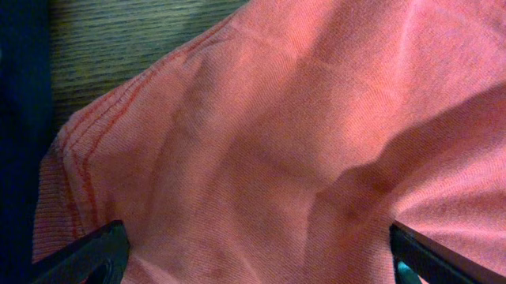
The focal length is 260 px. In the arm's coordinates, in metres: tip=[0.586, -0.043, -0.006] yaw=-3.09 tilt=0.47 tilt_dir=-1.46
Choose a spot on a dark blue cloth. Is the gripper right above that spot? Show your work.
Dark blue cloth: pixel (25, 87)
Spot straight below the gripper: (251, 231)
Gap right in the picture ≈ -0.079 m
Gap up in the picture ≈ 0.052 m
Picture right, in the arm's axes = (cos(yaw), sin(yaw)) = (cos(-3.09), sin(-3.09)) = (-0.999, -0.052)
Picture up, in the arm's axes = (-sin(yaw), cos(yaw)) = (0.052, -0.999)
Move = gap right × picture right + gap up × picture up = -0.079 × (-0.999, -0.052) + 0.052 × (0.052, -0.999) = (0.082, -0.048) m
Goal = tip + move = (0.586, -0.043) + (0.082, -0.048) = (0.668, -0.091) m
Distance to move = √(0.082² + (-0.048)²) = 0.095 m
Lined up (within 0.02 m)? 0.095 ≥ 0.02, so no
